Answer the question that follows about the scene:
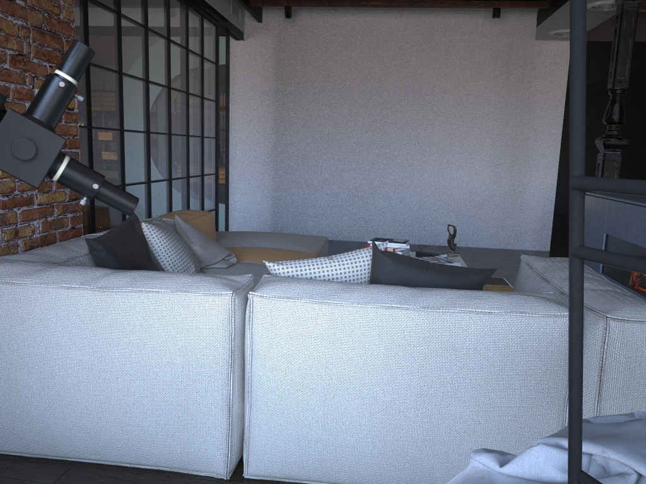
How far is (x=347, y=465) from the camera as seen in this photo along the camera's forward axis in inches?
70.6

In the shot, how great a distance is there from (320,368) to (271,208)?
5.37m

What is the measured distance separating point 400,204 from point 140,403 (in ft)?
17.5

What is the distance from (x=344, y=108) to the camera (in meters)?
6.71

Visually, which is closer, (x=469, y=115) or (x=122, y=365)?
(x=122, y=365)

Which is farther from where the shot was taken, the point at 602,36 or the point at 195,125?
the point at 602,36

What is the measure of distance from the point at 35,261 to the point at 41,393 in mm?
479

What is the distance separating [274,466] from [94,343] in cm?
71

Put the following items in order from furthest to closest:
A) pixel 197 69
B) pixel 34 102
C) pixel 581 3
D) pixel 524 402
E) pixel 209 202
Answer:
1. pixel 209 202
2. pixel 197 69
3. pixel 524 402
4. pixel 34 102
5. pixel 581 3

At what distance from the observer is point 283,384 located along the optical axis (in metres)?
1.77

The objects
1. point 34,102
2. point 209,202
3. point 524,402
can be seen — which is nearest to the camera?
point 34,102

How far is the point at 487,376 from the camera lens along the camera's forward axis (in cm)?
169

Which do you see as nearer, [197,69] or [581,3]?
[581,3]

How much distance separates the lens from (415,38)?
256 inches

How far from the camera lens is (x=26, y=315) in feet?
6.07

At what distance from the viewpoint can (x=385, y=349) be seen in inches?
67.9

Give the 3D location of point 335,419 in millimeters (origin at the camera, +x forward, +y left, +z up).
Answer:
(1752, -39, -545)

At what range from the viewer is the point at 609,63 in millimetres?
7702

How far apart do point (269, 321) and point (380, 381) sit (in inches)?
15.5

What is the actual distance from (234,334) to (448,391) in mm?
699

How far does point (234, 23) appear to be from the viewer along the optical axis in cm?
626

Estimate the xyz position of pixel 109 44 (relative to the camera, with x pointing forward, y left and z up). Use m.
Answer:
(3.57, 1.36, 1.29)

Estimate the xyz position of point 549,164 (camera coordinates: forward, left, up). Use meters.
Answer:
(6.55, -2.66, 0.96)
